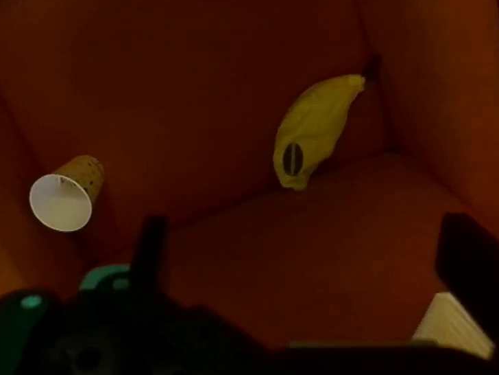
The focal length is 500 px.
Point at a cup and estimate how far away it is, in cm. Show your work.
Location: (63, 193)
Edges: (36, 216), (103, 178)
Apparent span = √((103 − 36)² + (216 − 178)²) = 77 px
Physical span ≈ 10.9 cm
Depth = focal length × physical span / apparent span = 500 × 10.9 / 77 = 70.8 cm
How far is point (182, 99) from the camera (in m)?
0.766
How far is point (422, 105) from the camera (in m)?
0.663
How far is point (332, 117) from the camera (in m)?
0.745
